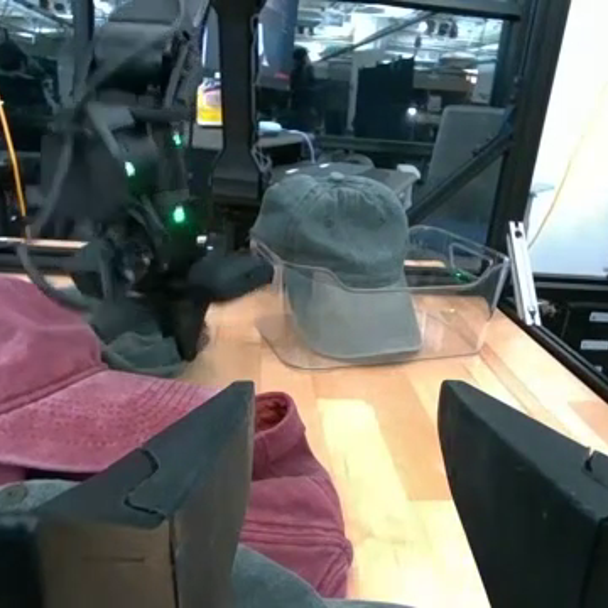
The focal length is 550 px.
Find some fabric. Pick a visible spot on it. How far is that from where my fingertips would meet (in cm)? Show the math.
Where the fingertips would meet: pixel (352, 406), depth ≈ 11.0 cm
Fabric: pixel (333, 228), depth ≈ 55.4 cm
Forward = object depth − fingertip depth = 55.4 − 11.0 = 44.4 cm
Right of the fingertips ≈ 2.2 cm
Down from the fingertips ≈ -10.2 cm
Straight-line distance = √(forward² + right² + down²) = √(44.4² + 2.2² + (-10.2)²) = 45.6 cm
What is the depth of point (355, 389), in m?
0.50
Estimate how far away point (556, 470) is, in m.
0.07
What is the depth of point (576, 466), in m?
0.07
